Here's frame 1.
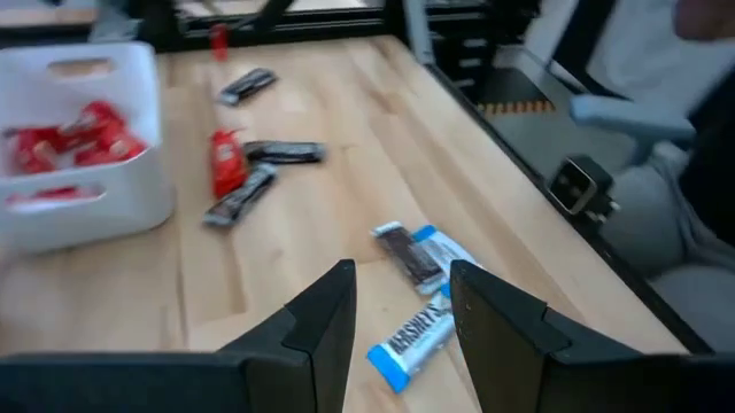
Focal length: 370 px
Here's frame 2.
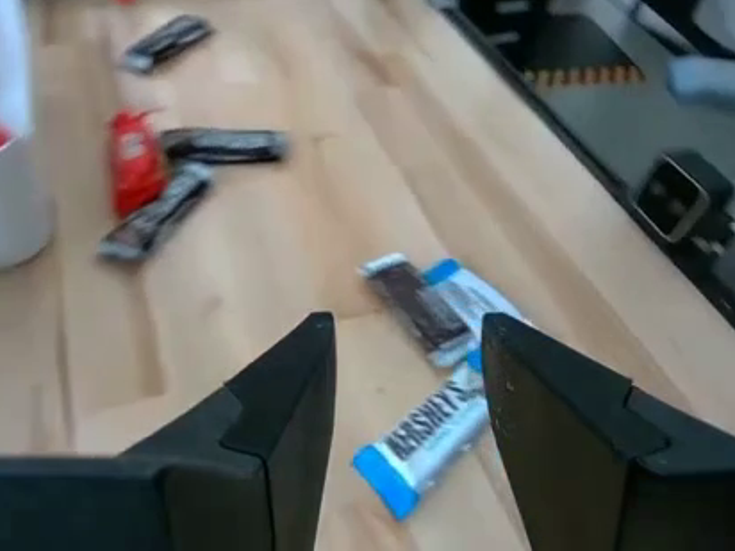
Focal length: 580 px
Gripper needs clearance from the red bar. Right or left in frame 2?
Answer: right
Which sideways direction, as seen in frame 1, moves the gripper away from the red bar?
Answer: right
